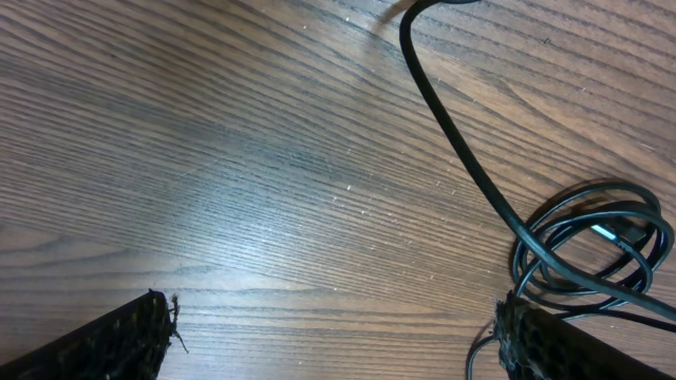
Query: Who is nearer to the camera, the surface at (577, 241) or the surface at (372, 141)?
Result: the surface at (372, 141)
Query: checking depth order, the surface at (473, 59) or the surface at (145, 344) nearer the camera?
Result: the surface at (145, 344)
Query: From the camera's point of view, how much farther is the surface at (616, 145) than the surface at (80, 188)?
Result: 1 inch
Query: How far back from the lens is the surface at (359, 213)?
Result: 8 inches
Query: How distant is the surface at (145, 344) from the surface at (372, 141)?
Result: 5 inches
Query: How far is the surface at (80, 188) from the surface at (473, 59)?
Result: 8 inches
